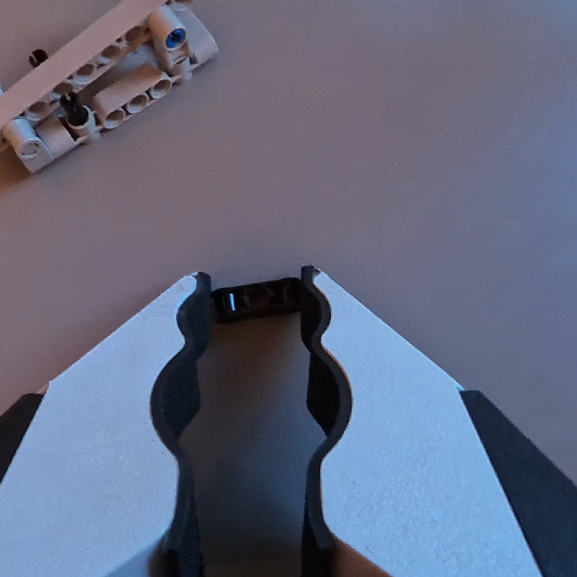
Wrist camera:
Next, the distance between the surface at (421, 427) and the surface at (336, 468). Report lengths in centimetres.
1.6 centimetres
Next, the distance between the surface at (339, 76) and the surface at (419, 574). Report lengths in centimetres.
14.4 centimetres
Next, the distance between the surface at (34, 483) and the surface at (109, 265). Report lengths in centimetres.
8.9 centimetres
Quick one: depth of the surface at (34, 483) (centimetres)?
7.5 centimetres
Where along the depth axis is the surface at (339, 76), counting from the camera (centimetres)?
17.5 centimetres
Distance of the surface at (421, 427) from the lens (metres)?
0.087 metres
